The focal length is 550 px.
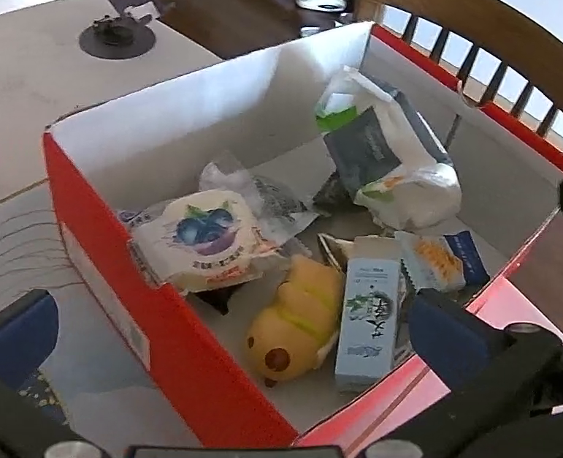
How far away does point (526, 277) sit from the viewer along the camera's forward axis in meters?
1.461

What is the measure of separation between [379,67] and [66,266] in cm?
28.9

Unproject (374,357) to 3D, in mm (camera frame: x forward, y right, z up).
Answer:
(291, 51, -70)

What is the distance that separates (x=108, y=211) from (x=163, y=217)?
2.22 inches

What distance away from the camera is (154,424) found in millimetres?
291

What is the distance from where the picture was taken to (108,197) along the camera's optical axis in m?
0.341

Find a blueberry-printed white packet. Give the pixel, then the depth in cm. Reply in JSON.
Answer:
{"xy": [200, 240], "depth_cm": 29.5}

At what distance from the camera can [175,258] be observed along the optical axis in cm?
28.8

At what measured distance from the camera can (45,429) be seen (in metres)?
0.066

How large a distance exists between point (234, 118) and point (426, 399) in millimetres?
232

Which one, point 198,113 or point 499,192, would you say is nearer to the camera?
point 198,113

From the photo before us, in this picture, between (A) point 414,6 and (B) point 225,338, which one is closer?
(B) point 225,338

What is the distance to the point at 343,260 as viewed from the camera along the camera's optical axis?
14.00 inches

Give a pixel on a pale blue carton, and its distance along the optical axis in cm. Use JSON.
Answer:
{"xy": [368, 320], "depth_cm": 30.0}

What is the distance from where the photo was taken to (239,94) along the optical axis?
0.369 m

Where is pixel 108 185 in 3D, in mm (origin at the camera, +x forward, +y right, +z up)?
(334, -109, 26)

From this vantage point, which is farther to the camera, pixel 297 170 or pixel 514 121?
pixel 297 170

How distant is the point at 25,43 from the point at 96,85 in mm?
118

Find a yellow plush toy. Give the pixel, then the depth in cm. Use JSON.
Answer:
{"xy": [299, 324], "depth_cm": 29.7}

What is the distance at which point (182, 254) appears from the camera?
290mm
